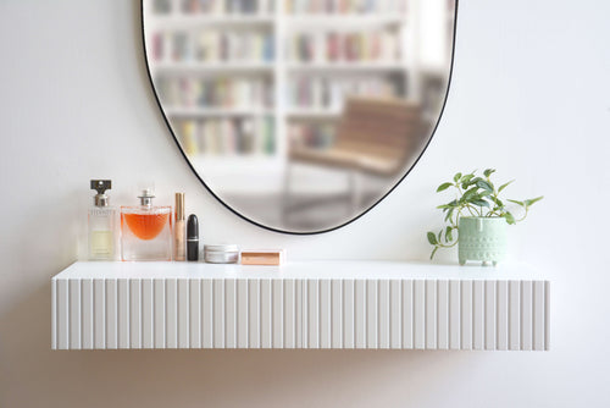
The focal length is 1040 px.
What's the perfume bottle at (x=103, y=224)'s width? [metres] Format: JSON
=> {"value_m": 0.05}
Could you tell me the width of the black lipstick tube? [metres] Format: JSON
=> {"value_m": 0.02}
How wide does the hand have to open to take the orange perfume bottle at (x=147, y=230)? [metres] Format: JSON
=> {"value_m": 0.08}
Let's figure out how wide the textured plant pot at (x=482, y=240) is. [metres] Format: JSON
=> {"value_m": 0.08}
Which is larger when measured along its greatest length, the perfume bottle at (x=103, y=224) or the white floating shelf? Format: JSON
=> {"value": "white floating shelf"}
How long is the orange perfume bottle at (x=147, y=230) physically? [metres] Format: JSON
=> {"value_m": 0.12}
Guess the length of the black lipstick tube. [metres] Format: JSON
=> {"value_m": 0.08}
